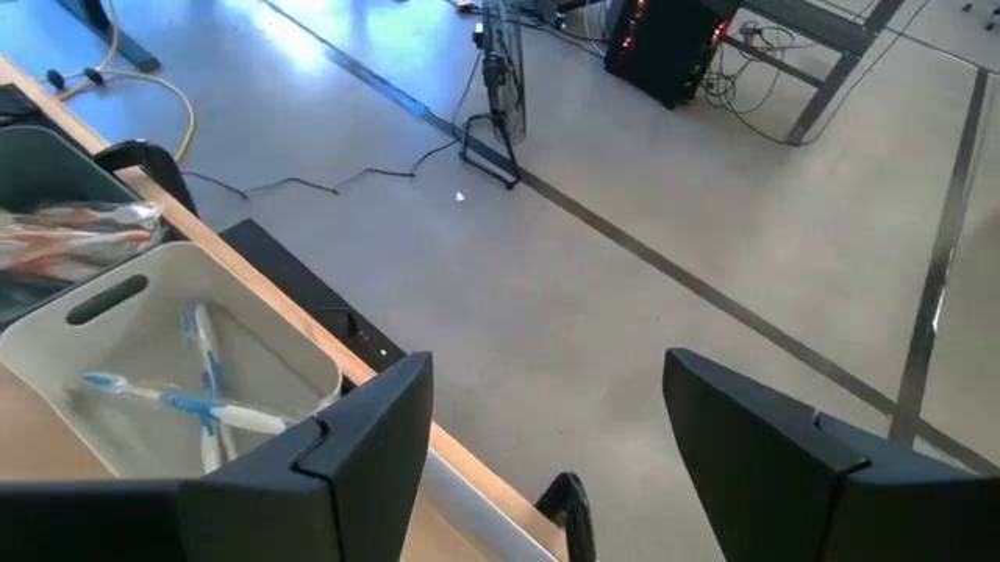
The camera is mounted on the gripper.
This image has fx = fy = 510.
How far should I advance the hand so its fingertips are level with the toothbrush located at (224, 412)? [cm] 20.5 cm.
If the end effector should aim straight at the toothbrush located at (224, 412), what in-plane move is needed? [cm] Left: 21.5 cm, then down: 15.8 cm.
